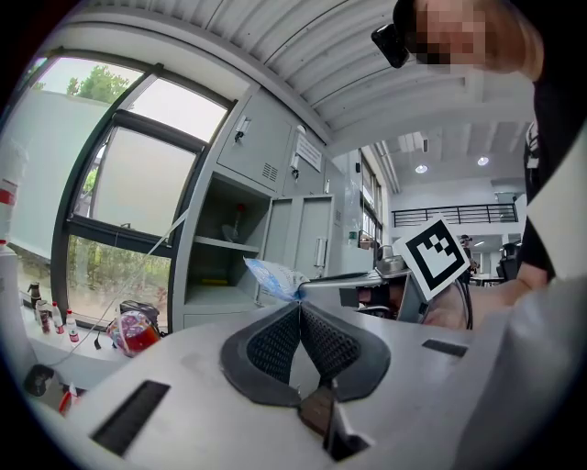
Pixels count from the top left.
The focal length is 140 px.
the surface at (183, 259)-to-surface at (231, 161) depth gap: 4.0 inches
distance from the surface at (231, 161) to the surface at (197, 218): 9.0 inches
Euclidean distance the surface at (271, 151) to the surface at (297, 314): 24.5 inches
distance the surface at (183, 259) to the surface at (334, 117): 83.8 inches
